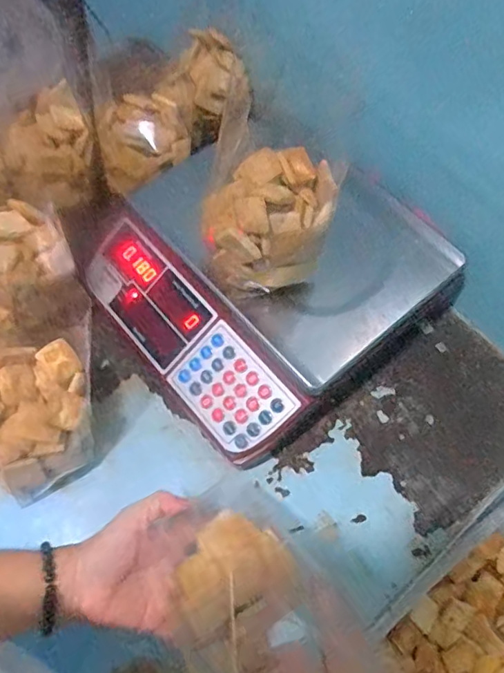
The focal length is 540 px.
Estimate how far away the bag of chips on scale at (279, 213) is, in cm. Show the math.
Endpoints: (270, 147), (270, 294)
True size ≈ 13.5 cm
Size in pixels = 294 − 147 = 147 px
Depth = focal length × true size / size in pixels = 540 × 13.5 / 147 = 49.6 cm
